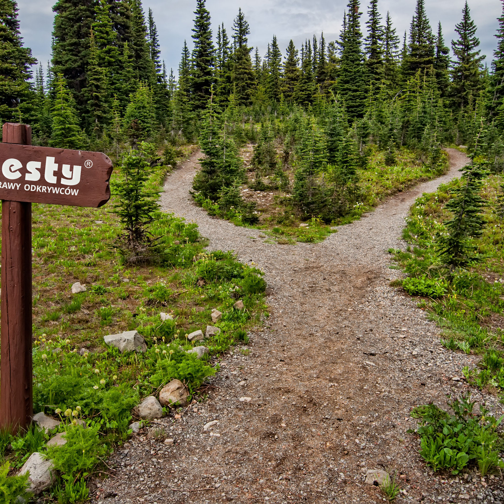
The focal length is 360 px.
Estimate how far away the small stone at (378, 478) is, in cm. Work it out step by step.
Edges: (365, 477), (389, 477)
Actual size ~ 27.6 cm
Size in pixels = 389 - 365 = 24 px
Distance = focal length * actual size / size in pixels = 360 * 27.6 / 24 = 414.0 cm
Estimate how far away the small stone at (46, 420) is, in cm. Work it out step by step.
Edges: (33, 415), (54, 427)
Actual size ~ 30.2 cm
Size in pixels = sqrt((54 - 33)**2 + (427 - 415)**2) = 24 px
Distance = focal length * actual size / size in pixels = 360 * 30.2 / 24 = 453.0 cm
